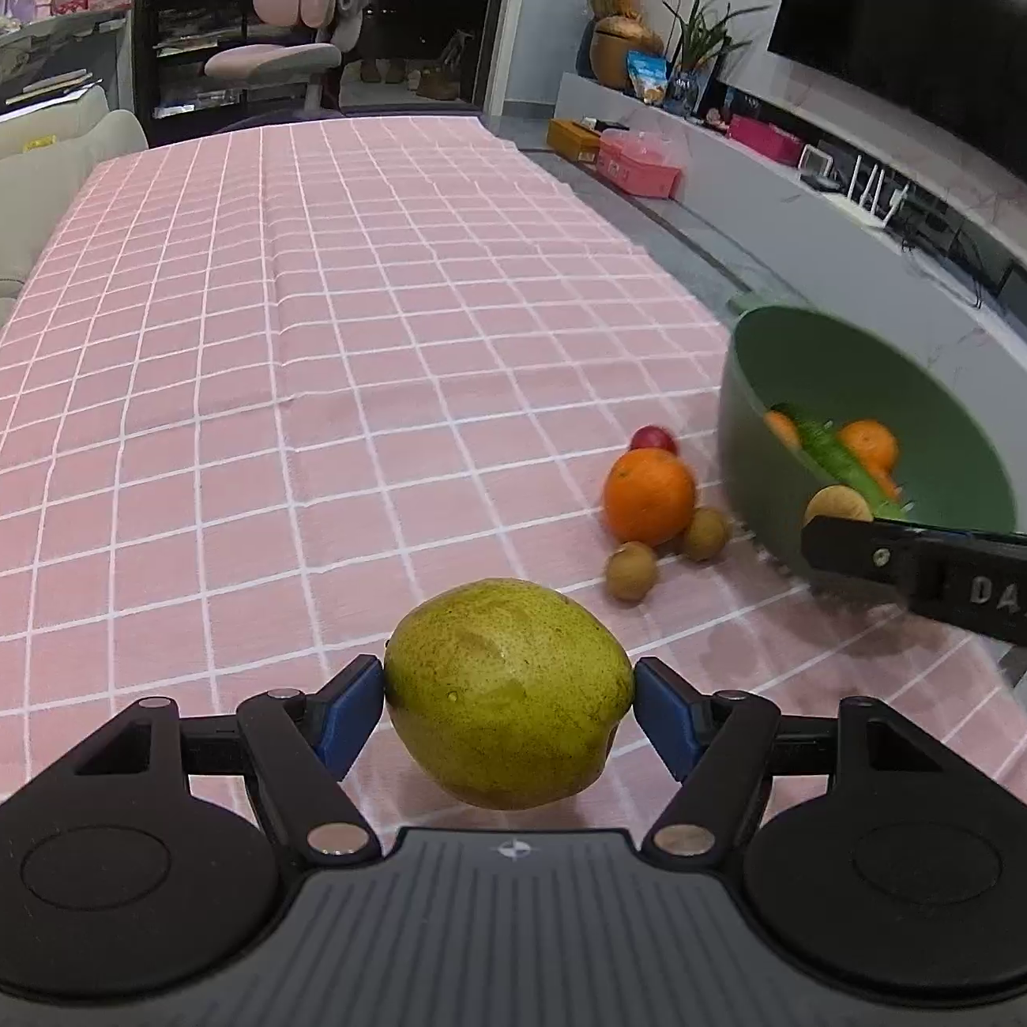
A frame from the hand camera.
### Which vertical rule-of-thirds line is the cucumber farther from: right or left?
left

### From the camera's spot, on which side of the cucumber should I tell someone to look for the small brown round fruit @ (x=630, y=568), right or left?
left

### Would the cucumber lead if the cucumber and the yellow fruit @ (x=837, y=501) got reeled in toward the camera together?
no

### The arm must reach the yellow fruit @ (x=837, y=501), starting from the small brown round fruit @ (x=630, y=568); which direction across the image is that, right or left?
right

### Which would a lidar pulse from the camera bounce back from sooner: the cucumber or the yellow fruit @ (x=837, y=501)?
the yellow fruit

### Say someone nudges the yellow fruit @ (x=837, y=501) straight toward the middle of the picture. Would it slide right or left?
left

